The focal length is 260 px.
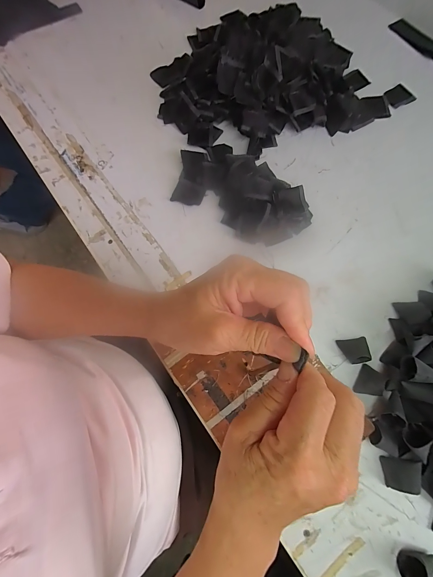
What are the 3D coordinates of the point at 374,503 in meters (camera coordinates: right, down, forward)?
(0.201, 0.272, 0.334)

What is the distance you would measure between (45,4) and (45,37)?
13.3 centimetres

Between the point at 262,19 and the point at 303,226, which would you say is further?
the point at 262,19

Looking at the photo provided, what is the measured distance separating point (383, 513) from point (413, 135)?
632mm

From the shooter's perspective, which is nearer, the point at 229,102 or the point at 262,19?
the point at 229,102

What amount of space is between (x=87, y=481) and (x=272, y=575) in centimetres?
80.8

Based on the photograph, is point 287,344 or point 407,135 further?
point 407,135

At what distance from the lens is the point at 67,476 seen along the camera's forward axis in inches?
7.55

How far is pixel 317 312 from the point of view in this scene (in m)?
0.400

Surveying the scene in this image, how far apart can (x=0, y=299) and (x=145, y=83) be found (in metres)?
0.554

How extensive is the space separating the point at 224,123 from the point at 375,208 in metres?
0.328

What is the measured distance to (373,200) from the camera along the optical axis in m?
0.471

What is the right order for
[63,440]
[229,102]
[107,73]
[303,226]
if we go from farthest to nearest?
[107,73] → [229,102] → [303,226] → [63,440]

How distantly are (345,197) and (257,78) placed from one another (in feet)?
0.846

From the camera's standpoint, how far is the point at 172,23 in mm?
627

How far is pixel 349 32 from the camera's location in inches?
24.11

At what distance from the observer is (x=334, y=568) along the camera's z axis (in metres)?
0.314

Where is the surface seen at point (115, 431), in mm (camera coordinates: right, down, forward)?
(-101, 144, 265)

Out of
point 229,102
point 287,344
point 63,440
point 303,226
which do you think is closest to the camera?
point 287,344

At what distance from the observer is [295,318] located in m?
0.152

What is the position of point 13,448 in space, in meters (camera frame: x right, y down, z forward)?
(-0.128, 0.101, 0.166)

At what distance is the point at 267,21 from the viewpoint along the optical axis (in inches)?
23.38

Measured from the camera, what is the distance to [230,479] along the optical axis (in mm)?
151
